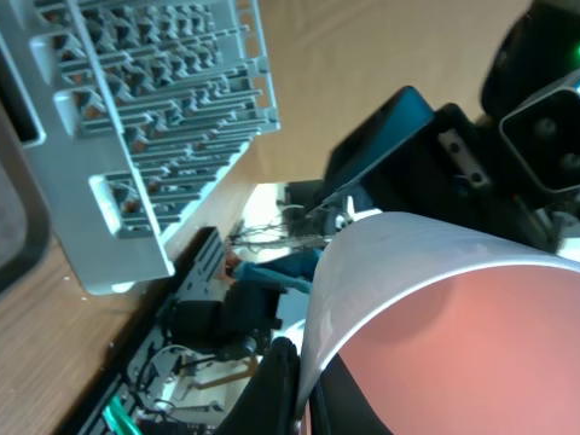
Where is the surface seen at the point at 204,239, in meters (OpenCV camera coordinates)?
(-0.136, 0.036, 0.632)

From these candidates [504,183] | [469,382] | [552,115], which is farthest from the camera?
[504,183]

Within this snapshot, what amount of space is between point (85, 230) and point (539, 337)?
36.1 centimetres

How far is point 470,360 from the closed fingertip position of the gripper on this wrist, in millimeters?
74

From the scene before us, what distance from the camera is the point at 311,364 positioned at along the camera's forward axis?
77mm

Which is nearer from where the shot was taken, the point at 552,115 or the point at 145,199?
the point at 552,115

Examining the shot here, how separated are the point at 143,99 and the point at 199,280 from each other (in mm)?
265

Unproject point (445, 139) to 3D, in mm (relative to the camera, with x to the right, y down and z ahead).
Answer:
(83, -42, 209)

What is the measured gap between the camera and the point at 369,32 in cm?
78.5

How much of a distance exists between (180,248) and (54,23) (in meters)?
0.352

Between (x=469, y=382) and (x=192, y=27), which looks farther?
(x=192, y=27)

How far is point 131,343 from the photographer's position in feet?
1.457

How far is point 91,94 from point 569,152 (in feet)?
1.041

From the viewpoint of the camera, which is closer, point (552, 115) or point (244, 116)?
point (552, 115)

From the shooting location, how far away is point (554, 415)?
0.371 ft

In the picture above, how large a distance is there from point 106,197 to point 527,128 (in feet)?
1.059

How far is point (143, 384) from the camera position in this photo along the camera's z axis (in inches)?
17.34

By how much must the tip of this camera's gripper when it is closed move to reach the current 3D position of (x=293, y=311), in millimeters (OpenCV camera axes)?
(3, 73, 352)

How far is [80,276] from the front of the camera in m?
0.391

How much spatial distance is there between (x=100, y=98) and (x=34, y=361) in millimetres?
232

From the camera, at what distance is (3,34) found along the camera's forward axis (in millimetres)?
286

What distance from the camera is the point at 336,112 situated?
874 millimetres

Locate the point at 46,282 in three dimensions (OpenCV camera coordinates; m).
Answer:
(-0.221, 0.059, 0.357)

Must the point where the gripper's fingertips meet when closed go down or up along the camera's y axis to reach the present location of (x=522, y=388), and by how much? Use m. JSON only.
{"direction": "down", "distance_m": 0.020}

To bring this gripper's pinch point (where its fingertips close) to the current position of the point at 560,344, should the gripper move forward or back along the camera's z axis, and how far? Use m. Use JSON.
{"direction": "forward", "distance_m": 0.019}

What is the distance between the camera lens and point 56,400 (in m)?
0.359

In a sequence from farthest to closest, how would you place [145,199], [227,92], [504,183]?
1. [227,92]
2. [145,199]
3. [504,183]
